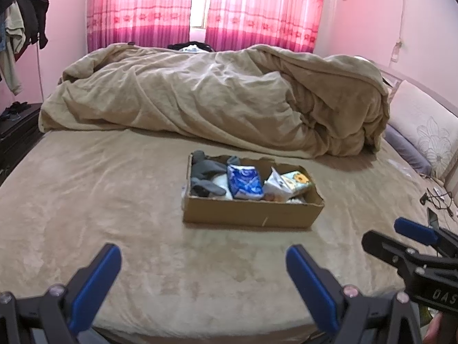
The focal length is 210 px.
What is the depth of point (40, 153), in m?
0.483
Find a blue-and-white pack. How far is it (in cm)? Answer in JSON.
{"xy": [245, 182], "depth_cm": 37.3}
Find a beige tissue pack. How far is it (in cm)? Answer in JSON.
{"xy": [298, 180], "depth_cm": 39.1}
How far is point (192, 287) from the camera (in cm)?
28.9
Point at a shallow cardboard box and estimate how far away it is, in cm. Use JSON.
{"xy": [248, 213], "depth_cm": 34.9}
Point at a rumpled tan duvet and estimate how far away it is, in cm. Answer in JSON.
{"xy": [221, 98], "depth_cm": 53.8}
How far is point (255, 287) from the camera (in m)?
0.298
